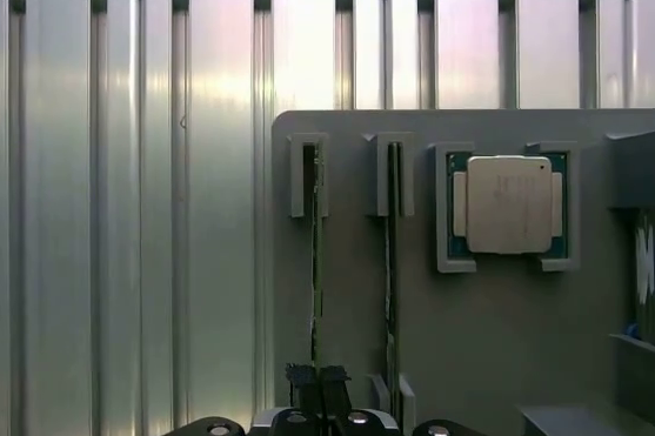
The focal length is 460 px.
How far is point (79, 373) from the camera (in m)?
0.221
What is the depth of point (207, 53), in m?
0.224
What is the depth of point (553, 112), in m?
0.217
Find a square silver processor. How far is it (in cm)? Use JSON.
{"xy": [508, 189], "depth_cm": 20.2}
